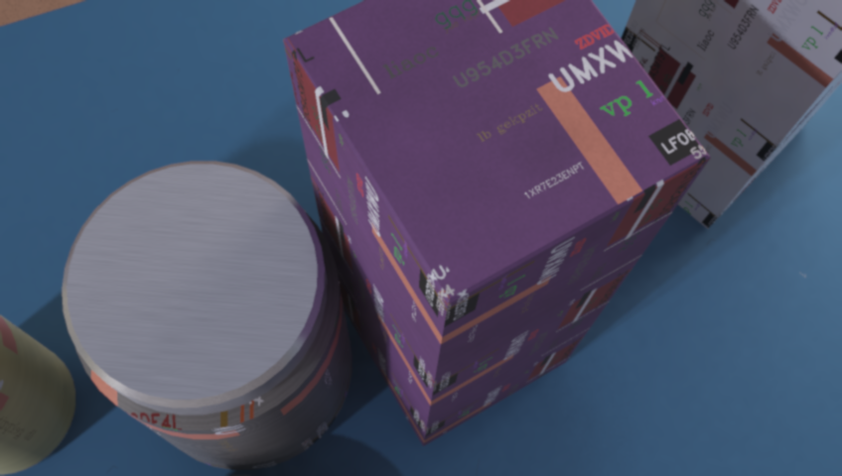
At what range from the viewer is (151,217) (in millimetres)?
290

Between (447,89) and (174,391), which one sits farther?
(174,391)

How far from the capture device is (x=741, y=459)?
0.387 m

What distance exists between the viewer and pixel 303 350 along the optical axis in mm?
284

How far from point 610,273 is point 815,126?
0.724ft

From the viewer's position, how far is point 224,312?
0.280 meters

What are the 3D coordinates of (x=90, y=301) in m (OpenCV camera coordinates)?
(-0.096, 0.019, 0.280)

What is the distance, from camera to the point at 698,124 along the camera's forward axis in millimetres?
371

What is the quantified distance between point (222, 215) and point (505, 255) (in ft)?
0.383

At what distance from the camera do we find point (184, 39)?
45.0 centimetres

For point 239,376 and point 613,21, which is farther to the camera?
point 613,21

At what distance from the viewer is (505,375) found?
0.337m

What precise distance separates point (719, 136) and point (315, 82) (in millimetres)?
203

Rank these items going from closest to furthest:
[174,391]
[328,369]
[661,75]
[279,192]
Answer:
[174,391]
[279,192]
[328,369]
[661,75]

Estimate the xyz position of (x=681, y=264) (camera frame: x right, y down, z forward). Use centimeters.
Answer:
(11.3, 1.1, 41.6)

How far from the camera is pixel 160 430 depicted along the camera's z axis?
303 mm

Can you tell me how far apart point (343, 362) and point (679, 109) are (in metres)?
0.162

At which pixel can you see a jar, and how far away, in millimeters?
[211,313], 280 millimeters
